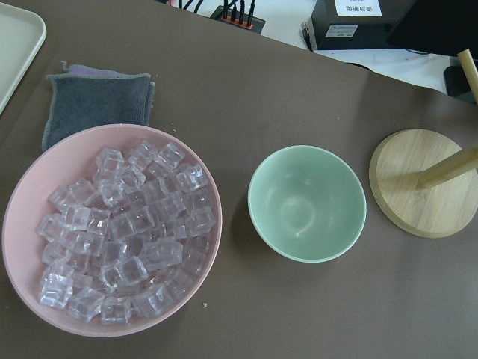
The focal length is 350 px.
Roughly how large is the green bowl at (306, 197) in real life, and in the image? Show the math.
Physical size ~ 13.3 cm
Opposite edges: (264, 161), (350, 247)
Size in the image = sqrt((350 - 264)**2 + (247 - 161)**2) = 122 px
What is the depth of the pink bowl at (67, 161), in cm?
32.7
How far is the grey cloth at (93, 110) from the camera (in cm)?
45.3
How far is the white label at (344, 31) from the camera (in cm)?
62.2
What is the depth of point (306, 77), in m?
0.503
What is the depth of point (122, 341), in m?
0.377
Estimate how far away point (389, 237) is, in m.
0.440
